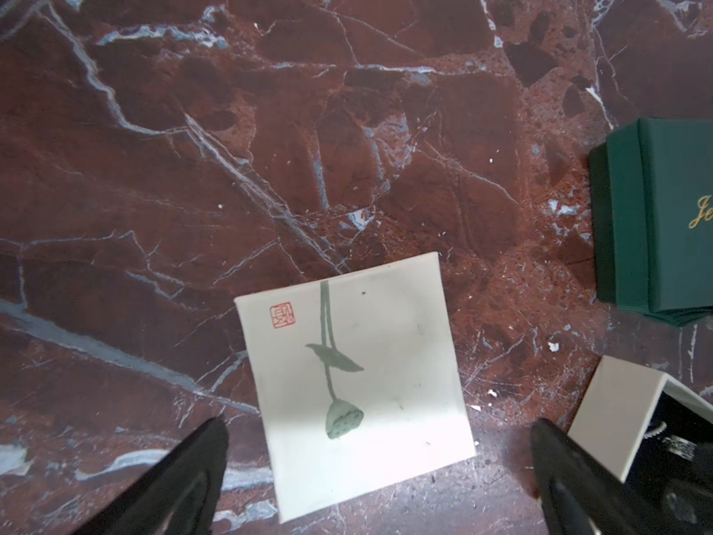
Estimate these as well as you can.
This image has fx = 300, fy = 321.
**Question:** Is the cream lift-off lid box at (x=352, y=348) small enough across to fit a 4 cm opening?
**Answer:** No.

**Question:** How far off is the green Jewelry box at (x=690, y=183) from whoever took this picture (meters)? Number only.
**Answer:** 0.139

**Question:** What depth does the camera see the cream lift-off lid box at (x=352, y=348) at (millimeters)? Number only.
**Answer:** 127

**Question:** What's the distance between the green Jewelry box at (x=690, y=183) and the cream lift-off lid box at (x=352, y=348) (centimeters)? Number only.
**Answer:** 17.1

